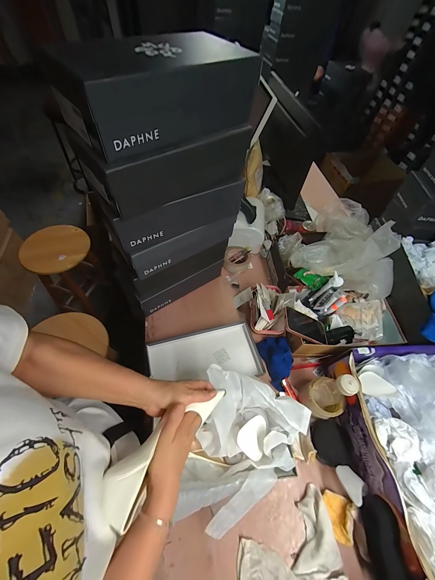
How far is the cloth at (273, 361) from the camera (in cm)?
65.0
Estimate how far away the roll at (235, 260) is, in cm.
85.6
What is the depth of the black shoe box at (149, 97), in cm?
39.4
